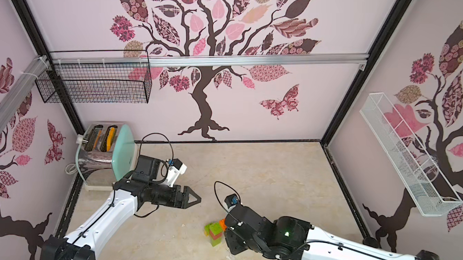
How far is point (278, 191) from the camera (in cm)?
105.4
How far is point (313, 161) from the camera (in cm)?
117.1
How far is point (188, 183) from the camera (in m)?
1.082
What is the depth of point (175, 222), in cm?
96.0
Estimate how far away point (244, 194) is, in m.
1.048
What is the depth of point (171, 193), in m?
0.741
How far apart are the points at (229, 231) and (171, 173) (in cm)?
24.7
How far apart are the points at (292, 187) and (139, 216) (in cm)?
68.7
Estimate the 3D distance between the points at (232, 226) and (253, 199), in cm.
51.4
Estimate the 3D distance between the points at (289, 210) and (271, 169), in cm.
20.9
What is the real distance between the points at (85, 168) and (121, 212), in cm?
76.9
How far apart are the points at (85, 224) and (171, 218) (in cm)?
50.3
